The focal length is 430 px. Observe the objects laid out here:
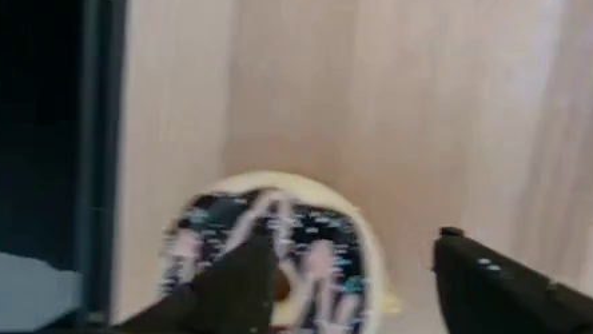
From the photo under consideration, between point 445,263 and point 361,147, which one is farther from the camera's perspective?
point 361,147

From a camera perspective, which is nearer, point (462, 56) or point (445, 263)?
point (445, 263)

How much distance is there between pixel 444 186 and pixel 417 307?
0.153 feet

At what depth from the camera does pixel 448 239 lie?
9.1cm

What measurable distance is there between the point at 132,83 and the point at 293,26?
0.228 feet

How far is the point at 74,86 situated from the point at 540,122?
7.38 inches

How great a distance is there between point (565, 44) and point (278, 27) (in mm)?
99

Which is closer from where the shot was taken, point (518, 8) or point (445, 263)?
point (445, 263)

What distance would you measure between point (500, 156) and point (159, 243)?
0.136 m

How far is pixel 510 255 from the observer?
5.87 inches

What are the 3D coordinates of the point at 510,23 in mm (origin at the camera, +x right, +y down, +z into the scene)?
(73, -49, 142)

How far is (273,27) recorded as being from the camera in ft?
0.527

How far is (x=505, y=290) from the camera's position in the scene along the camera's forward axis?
68 millimetres

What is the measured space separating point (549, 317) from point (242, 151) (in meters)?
0.126

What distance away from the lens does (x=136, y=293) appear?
0.183m

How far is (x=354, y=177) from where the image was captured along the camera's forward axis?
0.521 feet

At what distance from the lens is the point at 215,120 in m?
0.169

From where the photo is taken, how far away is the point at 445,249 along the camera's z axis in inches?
3.56

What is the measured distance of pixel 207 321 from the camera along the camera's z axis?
0.061 metres

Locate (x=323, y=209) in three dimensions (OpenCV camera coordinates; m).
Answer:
(0.009, 0.014, 0.140)

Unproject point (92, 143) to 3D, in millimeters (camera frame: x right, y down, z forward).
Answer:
(-87, -10, 187)
